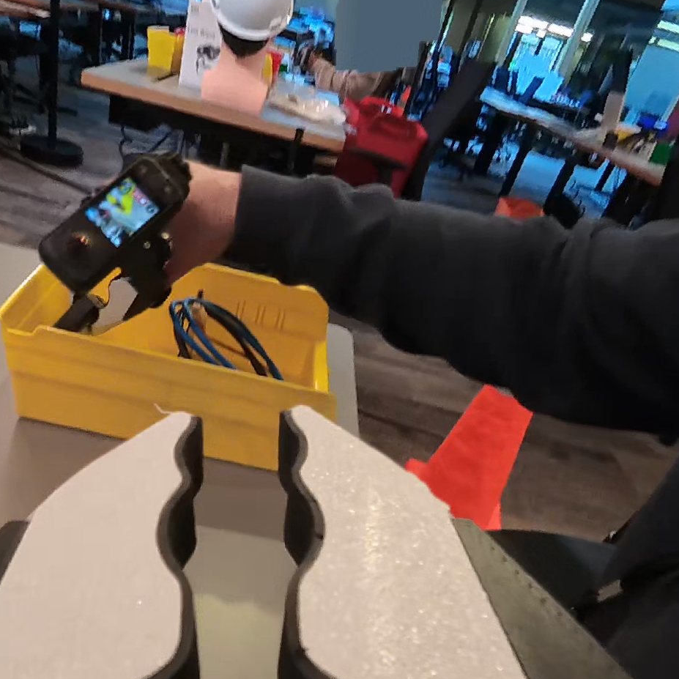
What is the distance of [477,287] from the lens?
0.50m

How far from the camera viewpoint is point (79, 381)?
0.47m

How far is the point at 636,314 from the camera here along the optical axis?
451 mm

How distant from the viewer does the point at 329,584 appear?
7.7 centimetres

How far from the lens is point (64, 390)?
474 millimetres

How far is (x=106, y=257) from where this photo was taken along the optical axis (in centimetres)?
41.4

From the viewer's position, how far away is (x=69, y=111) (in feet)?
16.47

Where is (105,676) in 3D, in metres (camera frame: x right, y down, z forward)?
(-0.027, 0.039, 0.059)

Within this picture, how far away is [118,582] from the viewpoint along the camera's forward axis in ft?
0.24

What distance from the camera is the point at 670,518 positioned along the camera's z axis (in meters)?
0.35
